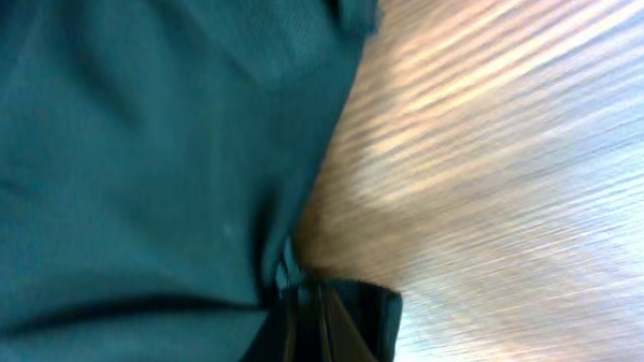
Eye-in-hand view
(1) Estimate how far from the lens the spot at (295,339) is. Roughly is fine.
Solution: 7 cm
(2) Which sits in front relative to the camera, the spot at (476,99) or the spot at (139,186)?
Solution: the spot at (476,99)
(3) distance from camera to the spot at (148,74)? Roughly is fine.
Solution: 12 cm
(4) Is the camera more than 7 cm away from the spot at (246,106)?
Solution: yes
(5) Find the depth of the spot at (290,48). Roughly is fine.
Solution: 10 cm
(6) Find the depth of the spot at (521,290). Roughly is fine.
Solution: 10 cm
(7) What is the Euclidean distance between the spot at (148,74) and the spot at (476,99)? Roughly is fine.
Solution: 10 cm
